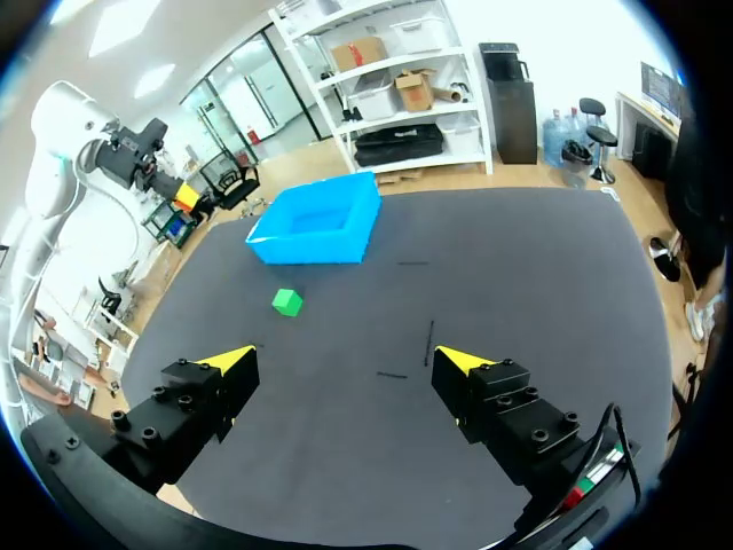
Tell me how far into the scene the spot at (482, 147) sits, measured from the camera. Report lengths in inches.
approx. 57 in
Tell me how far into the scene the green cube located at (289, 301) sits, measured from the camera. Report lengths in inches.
approx. 14 in
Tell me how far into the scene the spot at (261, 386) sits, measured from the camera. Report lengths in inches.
approx. 12 in
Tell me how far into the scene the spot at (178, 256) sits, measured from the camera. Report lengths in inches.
approx. 104 in
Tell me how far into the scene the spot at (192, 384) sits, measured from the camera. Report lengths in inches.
approx. 2 in
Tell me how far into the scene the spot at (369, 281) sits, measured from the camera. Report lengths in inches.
approx. 14 in
